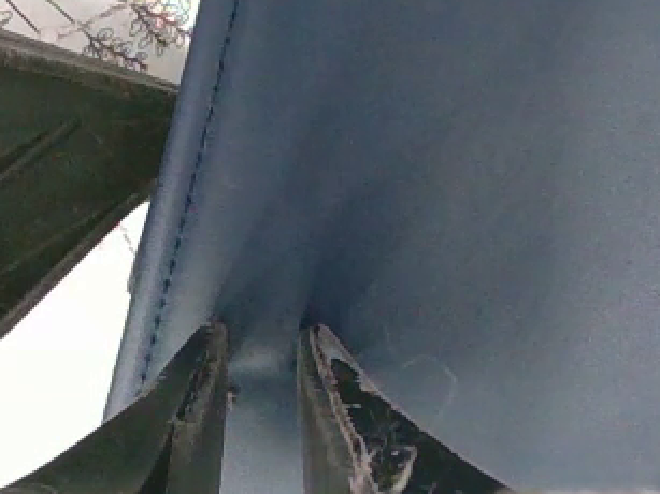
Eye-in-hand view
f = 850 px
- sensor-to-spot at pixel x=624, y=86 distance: 130 mm
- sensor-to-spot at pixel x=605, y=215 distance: 136 mm
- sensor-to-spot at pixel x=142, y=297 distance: 147 mm
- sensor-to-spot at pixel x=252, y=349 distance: 149 mm
